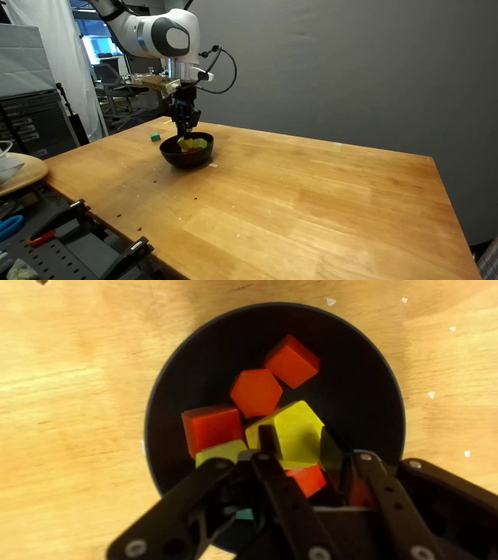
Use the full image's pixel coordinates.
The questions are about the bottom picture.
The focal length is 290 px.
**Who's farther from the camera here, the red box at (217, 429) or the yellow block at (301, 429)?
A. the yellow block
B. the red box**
B

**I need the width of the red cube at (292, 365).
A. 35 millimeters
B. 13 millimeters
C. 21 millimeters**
A

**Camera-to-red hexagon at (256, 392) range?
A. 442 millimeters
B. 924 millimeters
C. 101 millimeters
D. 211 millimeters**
D

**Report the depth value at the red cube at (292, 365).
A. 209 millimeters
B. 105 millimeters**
A

